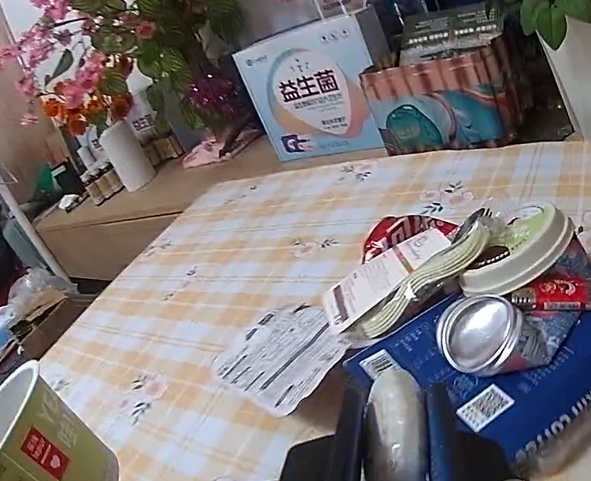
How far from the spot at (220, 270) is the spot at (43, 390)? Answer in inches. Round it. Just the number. 18
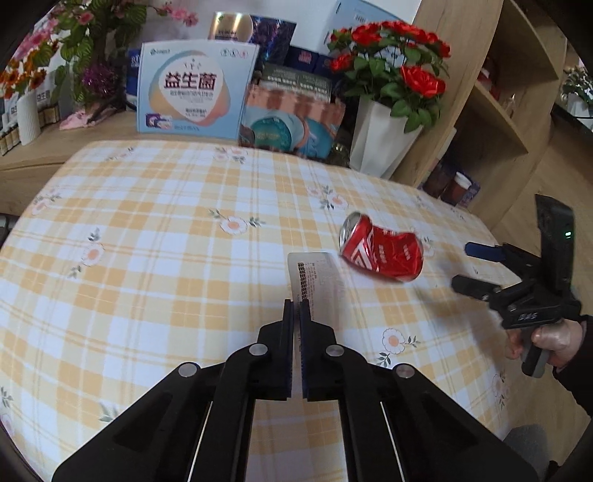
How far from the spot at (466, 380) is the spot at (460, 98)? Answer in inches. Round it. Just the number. 22
